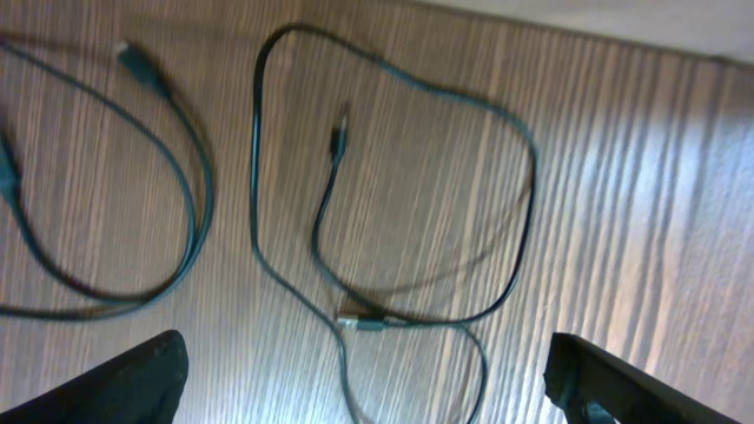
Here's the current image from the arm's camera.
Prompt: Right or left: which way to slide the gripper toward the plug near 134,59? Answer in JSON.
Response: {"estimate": "left"}

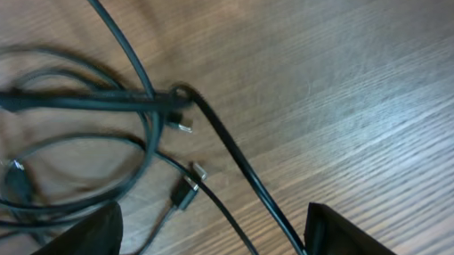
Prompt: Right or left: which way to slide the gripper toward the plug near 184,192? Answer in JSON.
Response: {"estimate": "left"}

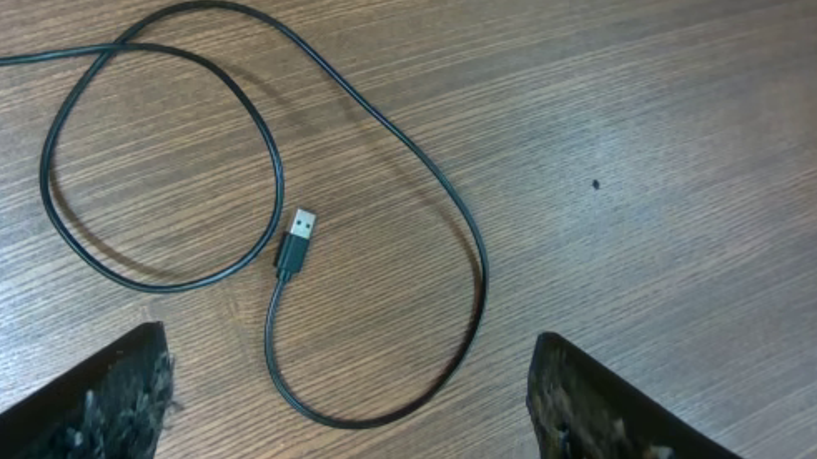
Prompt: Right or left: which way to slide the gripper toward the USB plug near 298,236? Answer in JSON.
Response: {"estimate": "left"}

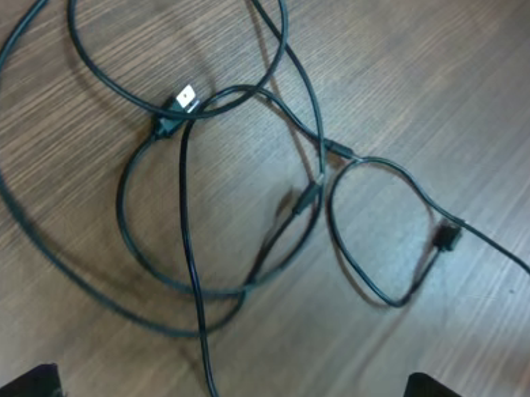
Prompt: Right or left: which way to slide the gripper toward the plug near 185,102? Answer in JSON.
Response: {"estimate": "left"}

